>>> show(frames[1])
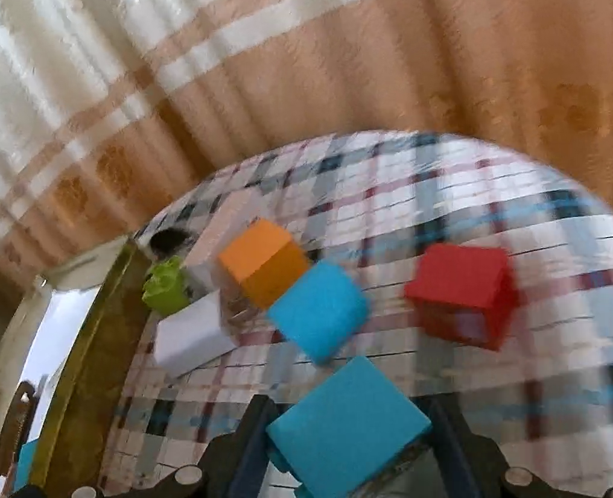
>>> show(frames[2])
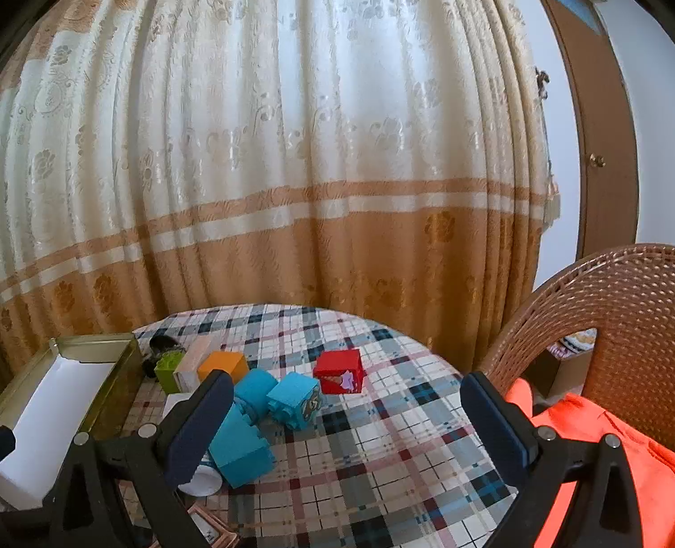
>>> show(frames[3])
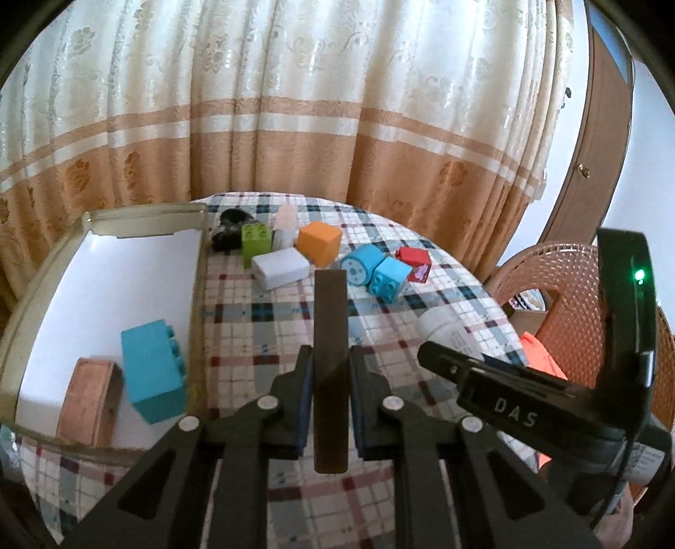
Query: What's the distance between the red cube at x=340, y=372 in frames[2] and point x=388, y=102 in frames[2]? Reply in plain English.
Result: About 51.9 cm apart.
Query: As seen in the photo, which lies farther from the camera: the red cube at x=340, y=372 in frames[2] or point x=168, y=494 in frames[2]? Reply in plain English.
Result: The red cube at x=340, y=372 in frames[2], I'd say.
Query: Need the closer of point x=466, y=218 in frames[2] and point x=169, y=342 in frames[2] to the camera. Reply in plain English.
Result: That's point x=169, y=342 in frames[2].
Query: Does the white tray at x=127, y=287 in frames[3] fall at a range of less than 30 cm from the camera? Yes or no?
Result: yes
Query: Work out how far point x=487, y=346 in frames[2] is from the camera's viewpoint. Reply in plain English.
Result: About 61.4 cm from the camera.
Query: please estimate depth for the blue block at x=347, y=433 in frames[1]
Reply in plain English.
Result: Somewhere near 8.9 cm.
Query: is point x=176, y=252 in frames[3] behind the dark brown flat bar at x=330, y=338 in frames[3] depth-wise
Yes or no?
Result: yes
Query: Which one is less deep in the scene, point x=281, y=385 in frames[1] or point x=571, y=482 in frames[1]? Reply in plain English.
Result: The closer one is point x=571, y=482 in frames[1].
